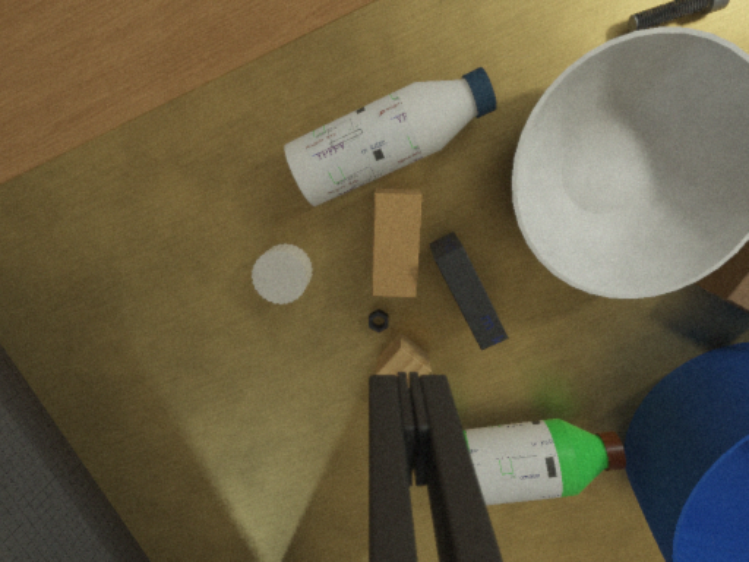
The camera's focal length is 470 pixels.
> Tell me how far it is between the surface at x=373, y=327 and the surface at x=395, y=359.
3.4cm
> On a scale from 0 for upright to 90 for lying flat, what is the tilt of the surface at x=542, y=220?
41°
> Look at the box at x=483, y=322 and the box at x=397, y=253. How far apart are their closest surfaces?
1.0cm
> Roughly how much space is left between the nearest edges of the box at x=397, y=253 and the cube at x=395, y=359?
4.3cm
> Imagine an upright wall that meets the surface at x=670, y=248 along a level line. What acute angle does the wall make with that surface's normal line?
57°
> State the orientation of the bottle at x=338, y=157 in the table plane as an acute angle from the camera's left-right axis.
24°
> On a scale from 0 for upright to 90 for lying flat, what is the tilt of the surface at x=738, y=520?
90°
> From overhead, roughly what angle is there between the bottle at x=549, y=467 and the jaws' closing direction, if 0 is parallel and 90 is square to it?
10°
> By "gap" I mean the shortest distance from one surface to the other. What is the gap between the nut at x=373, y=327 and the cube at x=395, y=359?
1.2cm
